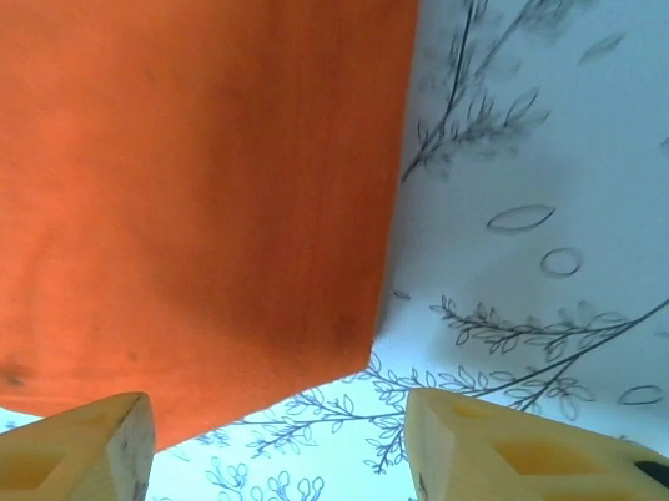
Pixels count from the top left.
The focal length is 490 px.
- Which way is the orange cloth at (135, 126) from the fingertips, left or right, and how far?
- Approximately 33 millimeters left.
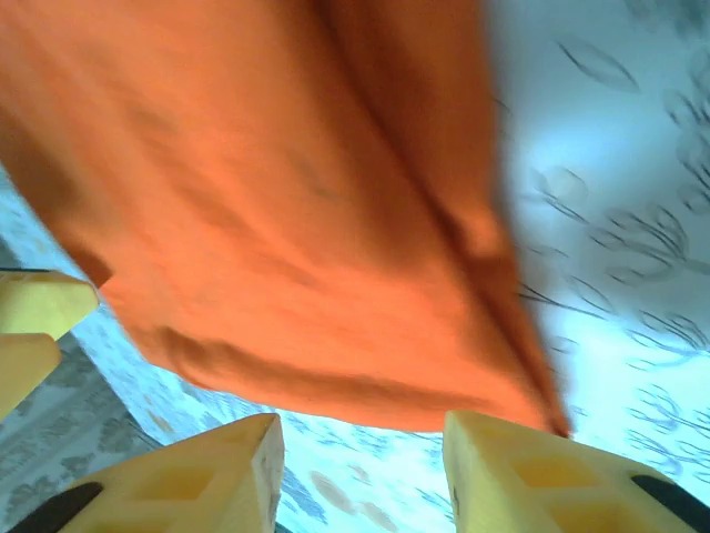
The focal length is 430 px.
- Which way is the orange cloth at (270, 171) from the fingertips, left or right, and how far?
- Approximately 22 millimeters left.
